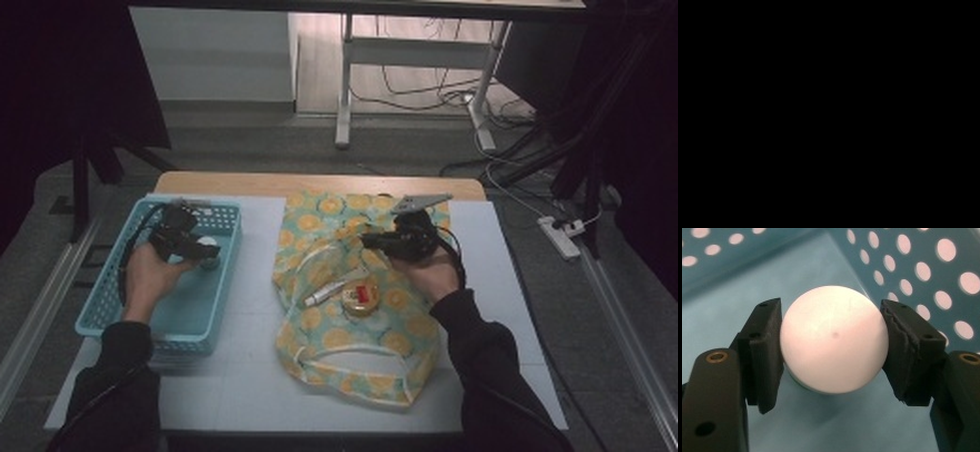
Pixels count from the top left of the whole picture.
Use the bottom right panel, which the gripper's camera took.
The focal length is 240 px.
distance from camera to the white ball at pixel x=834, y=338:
8.0 cm
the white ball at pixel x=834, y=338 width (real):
3.9 cm
